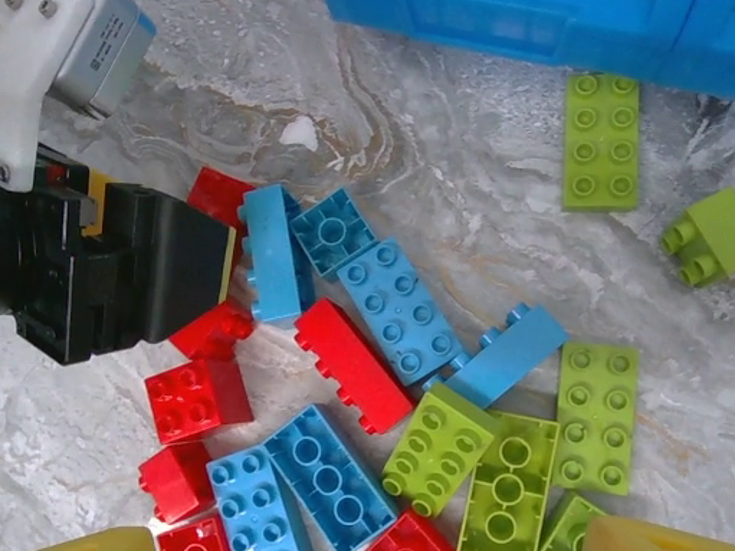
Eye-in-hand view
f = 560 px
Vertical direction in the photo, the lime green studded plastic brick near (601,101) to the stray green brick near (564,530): down.
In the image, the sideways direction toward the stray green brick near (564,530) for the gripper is right.
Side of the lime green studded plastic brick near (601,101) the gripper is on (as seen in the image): left
